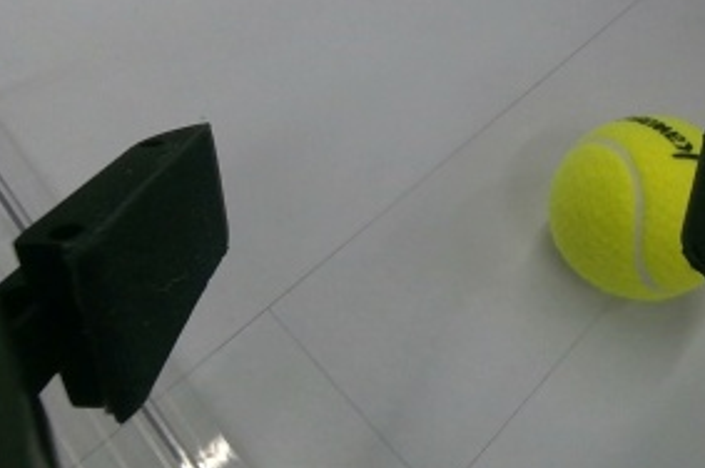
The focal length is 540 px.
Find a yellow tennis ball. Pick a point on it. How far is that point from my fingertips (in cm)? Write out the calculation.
Where the fingertips would meet: at (445, 176), depth ≈ 10.8 cm
Yellow tennis ball: at (621, 192), depth ≈ 17.6 cm
Ahead = object depth - fingertip depth = 17.6 - 10.8 = 6.8 cm
Right of the fingertips ≈ 6.1 cm
Down from the fingertips ≈ 0.2 cm
Total distance = sqrt(ahead^2 + right^2 + down^2) = sqrt(6.8^2 + 6.1^2 + 0.2^2) = 9.1 cm
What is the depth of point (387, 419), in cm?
19.1
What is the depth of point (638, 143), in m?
0.180
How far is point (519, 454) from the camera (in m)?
0.187
